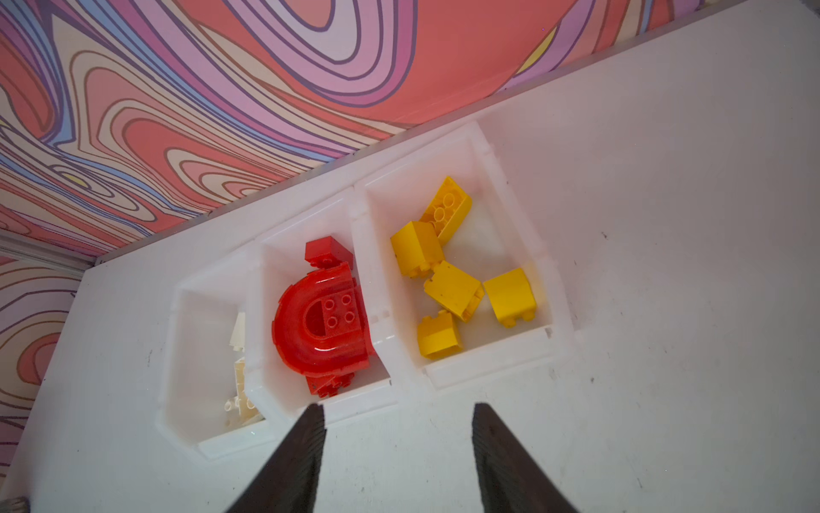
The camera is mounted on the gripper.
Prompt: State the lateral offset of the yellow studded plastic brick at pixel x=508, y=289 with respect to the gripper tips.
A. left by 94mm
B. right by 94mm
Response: B.

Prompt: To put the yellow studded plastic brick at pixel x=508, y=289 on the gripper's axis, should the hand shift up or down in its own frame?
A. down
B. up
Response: A.

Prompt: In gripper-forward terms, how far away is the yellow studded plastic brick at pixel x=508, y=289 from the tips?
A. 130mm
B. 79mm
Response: A.

